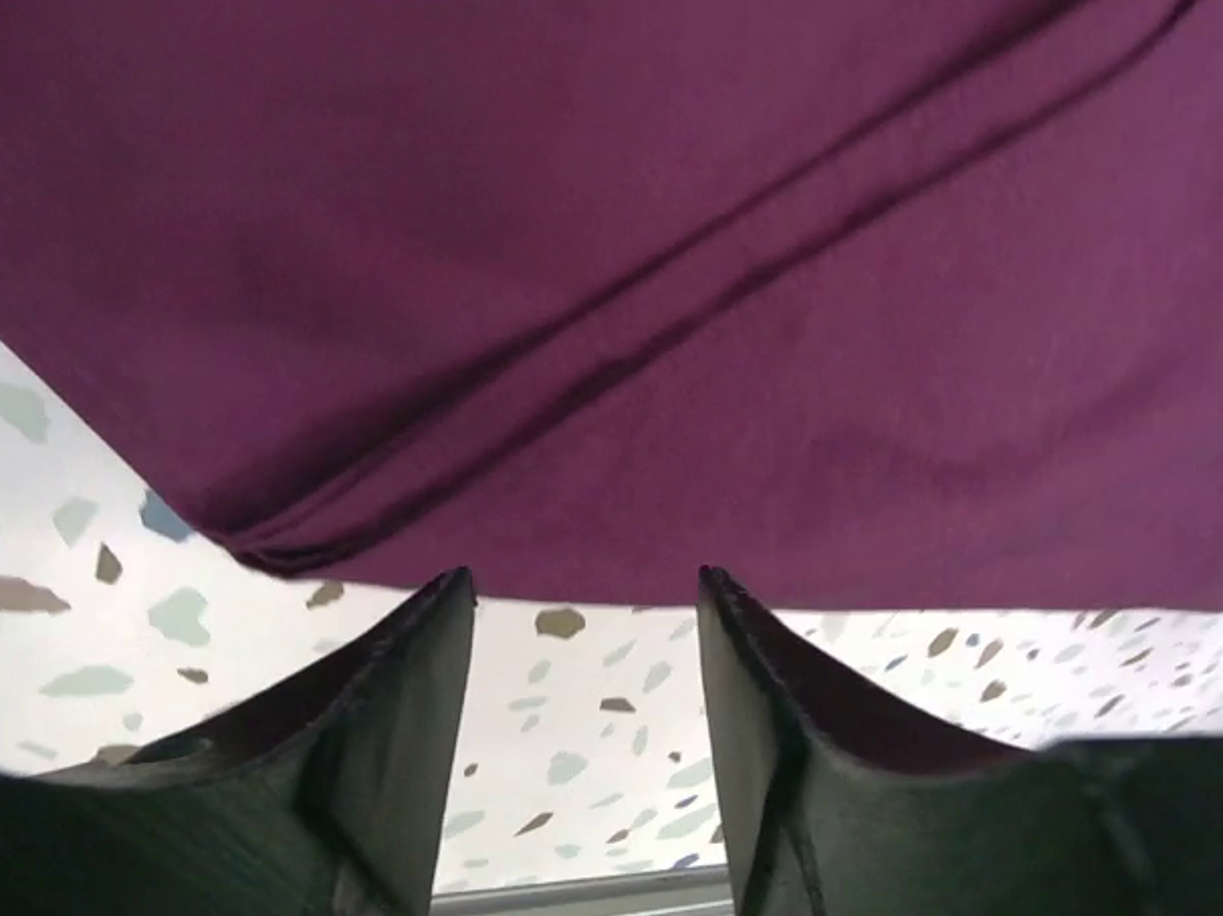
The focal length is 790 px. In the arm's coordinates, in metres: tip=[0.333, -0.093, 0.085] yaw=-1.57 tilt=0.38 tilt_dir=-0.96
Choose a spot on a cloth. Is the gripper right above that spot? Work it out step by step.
Cloth: at (584, 279)
Where the gripper would land: (510, 389)
Offset right in the image ≈ 0.021 m
Offset up in the image ≈ 0.027 m
Image right, in the arm's axes = (cos(yaw), sin(yaw)) = (cos(-1.57), sin(-1.57)) = (0.001, -1.000)
Image up, in the arm's axes = (-sin(yaw), cos(yaw)) = (1.000, 0.001)
Move = offset right · image right + offset up · image up = 0.021 · (0.001, -1.000) + 0.027 · (1.000, 0.001) = (0.027, -0.021) m
Target = tip + move = (0.333, -0.093) + (0.027, -0.021) = (0.360, -0.114) m
Length of the move = √(0.027² + (-0.021)²) = 0.034 m
Lined up (within 0.02 m)? 0.034 ≥ 0.02, so no
